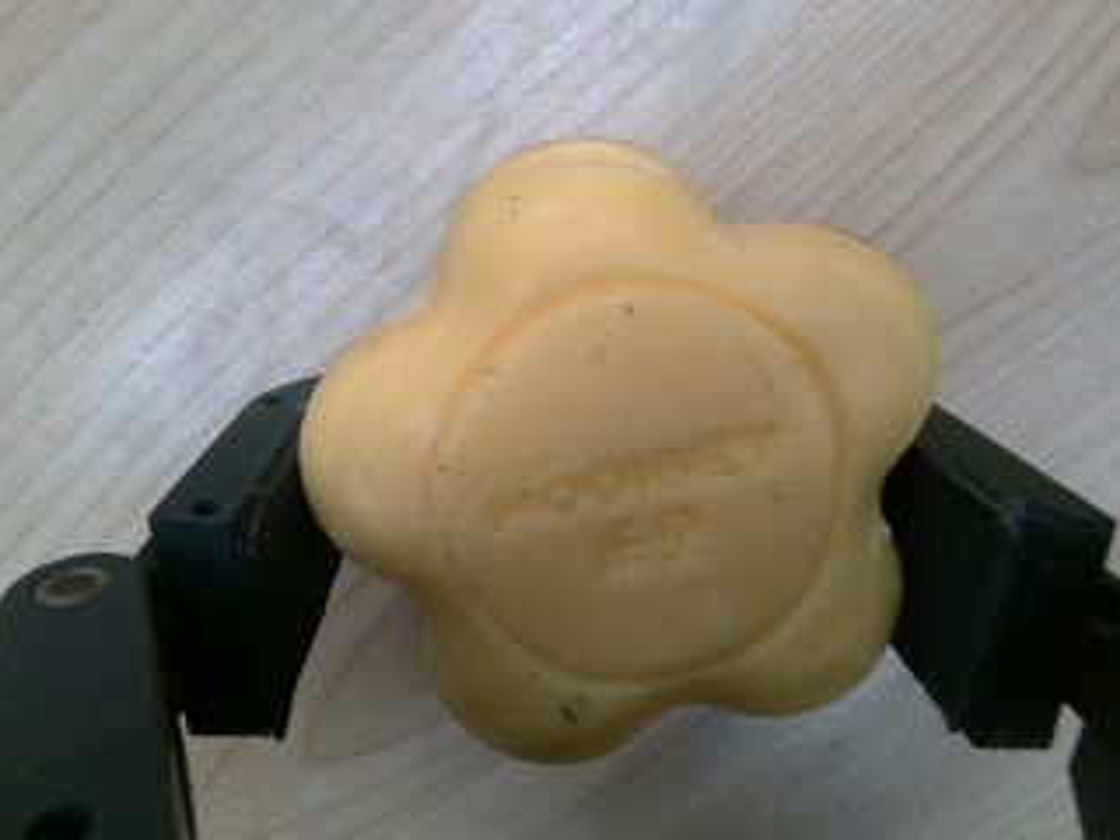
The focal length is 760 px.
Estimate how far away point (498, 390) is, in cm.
6.2
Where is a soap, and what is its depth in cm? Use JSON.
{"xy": [603, 446], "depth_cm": 6.2}
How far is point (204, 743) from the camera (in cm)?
12.5
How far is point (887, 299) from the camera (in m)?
0.07
